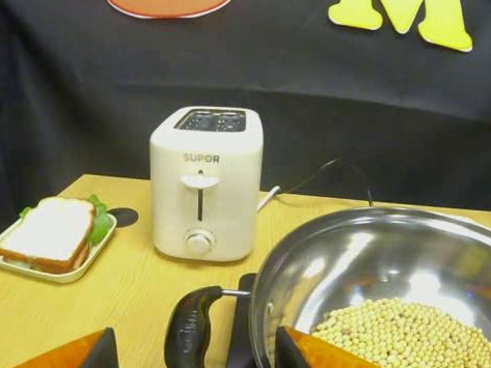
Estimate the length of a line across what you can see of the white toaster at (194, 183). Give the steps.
True size ≈ 11.1 cm
Opposite edges: (152, 183), (260, 183)
Size in pixels = 260 − 152 = 108 px
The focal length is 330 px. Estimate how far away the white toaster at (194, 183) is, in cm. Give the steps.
Distance from the camera = focal length × true size / size in pixels = 330 × 11.1 / 108 = 33.9 cm
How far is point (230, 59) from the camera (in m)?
0.561
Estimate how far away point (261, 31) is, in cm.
53.8
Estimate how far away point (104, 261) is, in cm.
36.0
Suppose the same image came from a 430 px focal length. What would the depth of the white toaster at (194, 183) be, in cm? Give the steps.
Distance from the camera = focal length × true size / size in pixels = 430 × 11.1 / 108 = 44.2 cm
